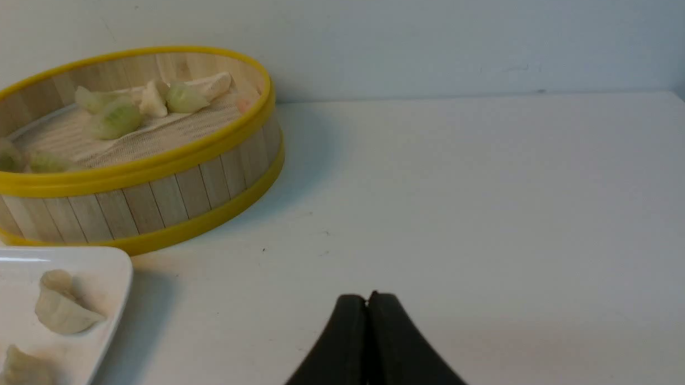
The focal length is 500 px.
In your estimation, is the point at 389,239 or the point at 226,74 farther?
the point at 226,74

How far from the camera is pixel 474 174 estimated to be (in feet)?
1.413

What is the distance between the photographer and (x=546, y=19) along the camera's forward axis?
50.7 cm

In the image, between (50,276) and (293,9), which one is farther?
(293,9)

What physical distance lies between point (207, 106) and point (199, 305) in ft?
0.809

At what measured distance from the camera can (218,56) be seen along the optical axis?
52.2 cm

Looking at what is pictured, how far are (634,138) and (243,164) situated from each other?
350 millimetres

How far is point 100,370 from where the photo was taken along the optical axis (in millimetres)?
292

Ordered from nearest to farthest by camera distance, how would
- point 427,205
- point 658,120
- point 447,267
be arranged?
1. point 447,267
2. point 427,205
3. point 658,120

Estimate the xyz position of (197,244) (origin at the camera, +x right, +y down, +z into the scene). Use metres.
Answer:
(-0.109, 0.039, 0.380)

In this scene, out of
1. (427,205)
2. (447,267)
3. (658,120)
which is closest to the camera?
(447,267)

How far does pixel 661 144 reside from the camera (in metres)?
0.448

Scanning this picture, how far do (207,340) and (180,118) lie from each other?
0.264 metres

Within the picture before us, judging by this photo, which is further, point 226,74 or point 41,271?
point 226,74

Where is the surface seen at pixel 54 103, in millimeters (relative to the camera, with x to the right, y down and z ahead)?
(-290, -90, 516)

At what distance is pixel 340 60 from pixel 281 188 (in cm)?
19.0

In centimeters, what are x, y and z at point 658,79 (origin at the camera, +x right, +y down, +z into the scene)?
(33.4, -11.9, 53.2)

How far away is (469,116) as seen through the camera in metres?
0.519

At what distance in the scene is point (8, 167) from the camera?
426mm

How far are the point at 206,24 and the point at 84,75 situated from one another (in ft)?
0.440

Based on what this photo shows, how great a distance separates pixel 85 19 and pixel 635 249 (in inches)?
21.93

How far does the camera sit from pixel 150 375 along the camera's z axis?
0.945ft

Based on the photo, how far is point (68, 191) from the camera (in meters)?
0.342
